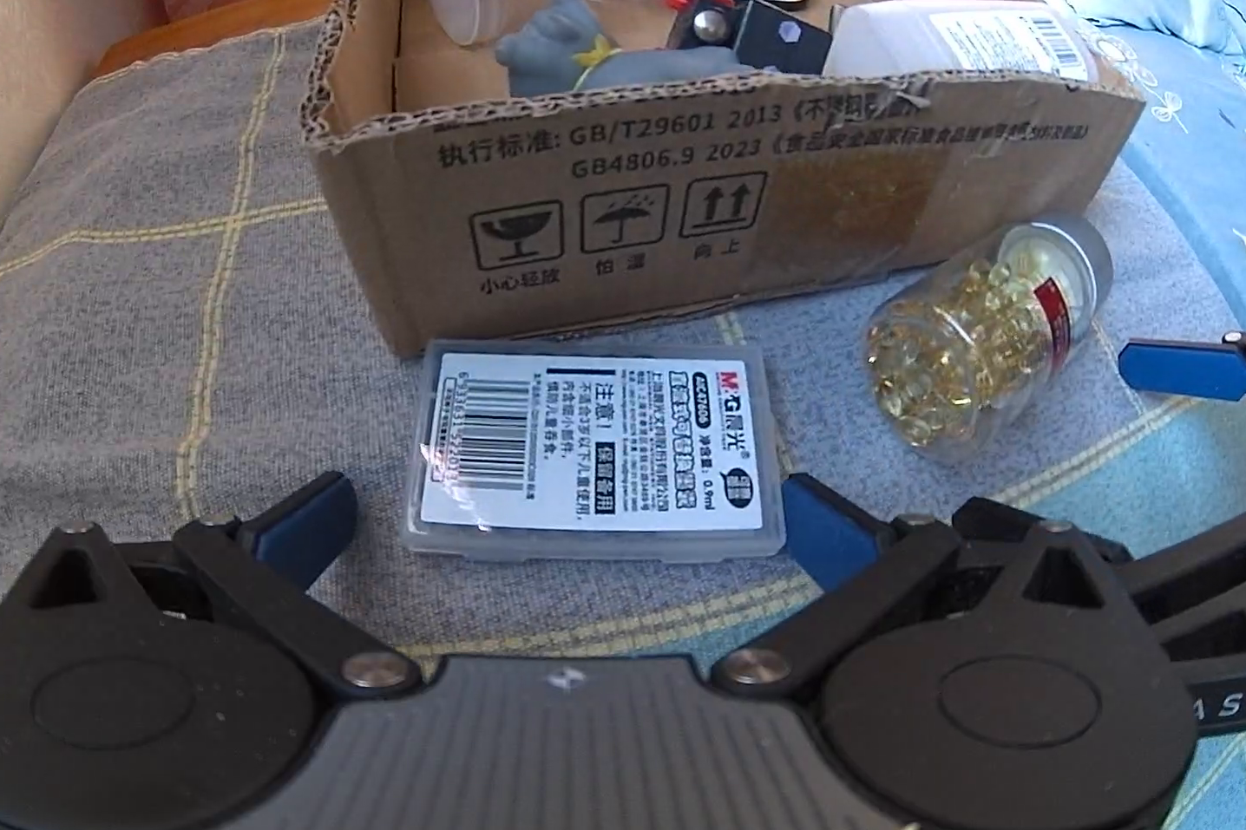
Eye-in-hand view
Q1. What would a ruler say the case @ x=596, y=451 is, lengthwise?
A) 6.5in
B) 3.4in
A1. B

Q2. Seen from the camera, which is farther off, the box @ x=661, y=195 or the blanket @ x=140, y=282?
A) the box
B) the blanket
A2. B

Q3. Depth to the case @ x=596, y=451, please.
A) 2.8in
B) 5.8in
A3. B

